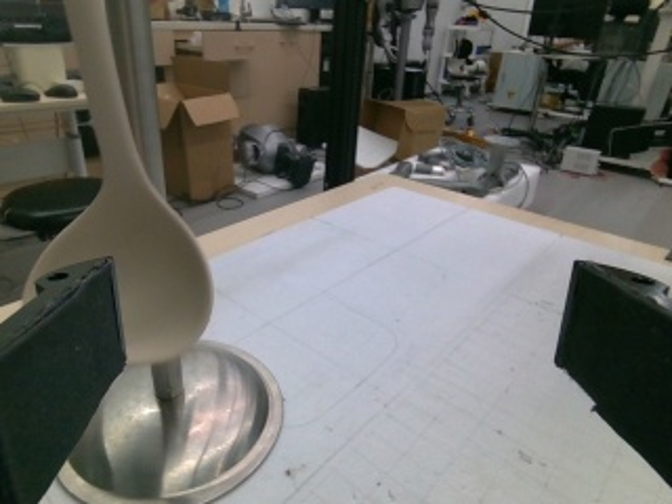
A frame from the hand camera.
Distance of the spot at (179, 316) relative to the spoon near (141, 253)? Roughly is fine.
3 cm
